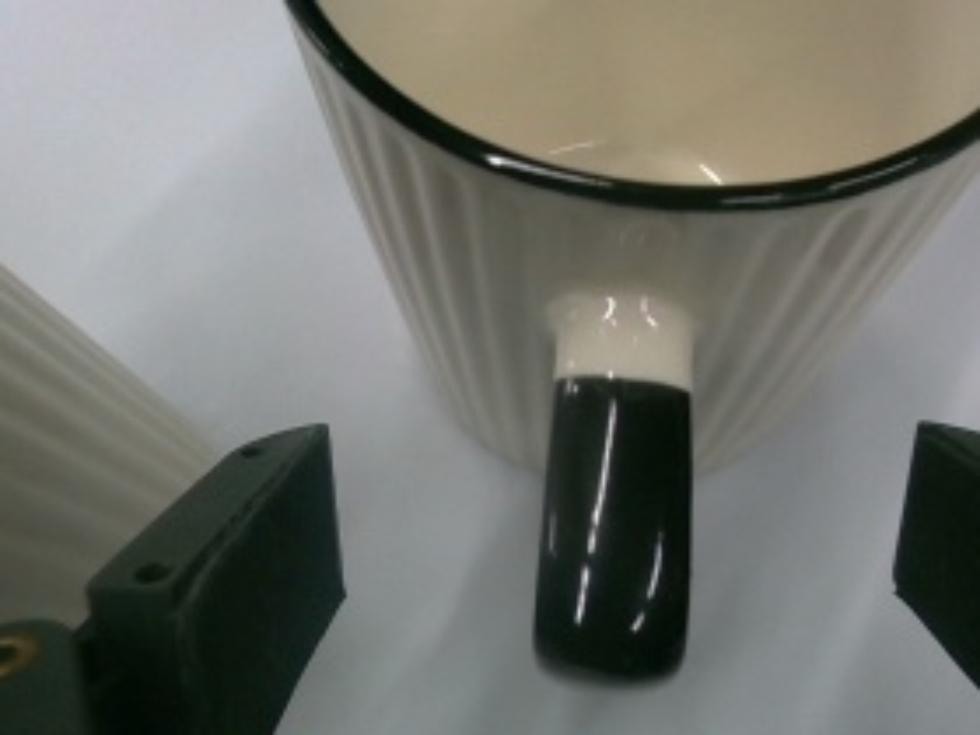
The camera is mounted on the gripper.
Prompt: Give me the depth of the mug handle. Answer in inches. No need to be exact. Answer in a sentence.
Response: The mug handle sits 3 inches from the camera.

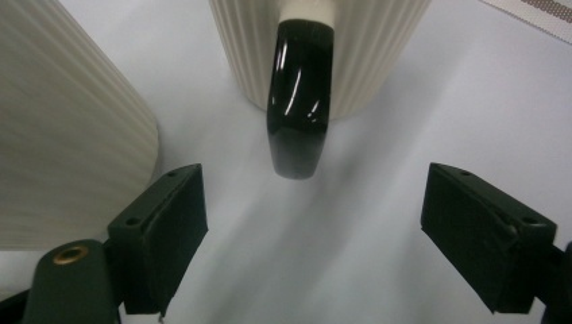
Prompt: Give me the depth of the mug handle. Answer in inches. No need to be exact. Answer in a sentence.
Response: The mug handle sits 3 inches from the camera.

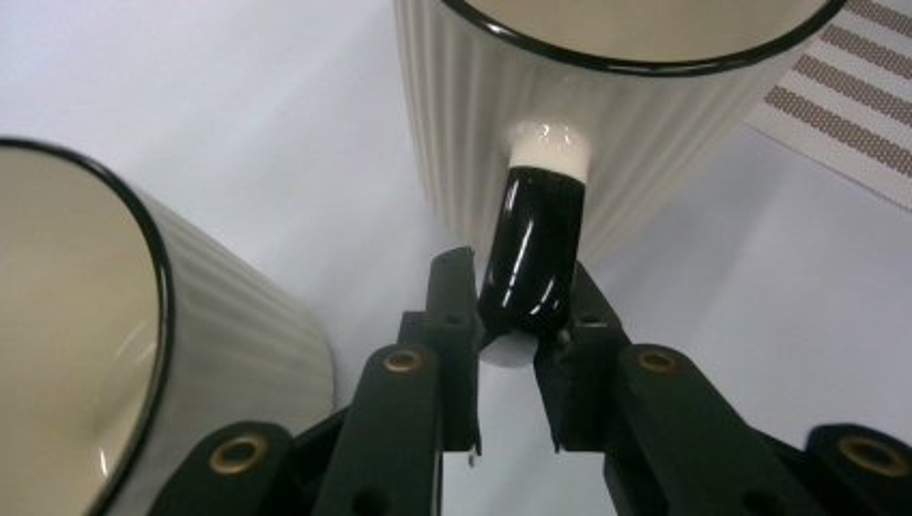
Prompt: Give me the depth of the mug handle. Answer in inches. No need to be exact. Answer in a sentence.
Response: The mug handle sits 3 inches from the camera.

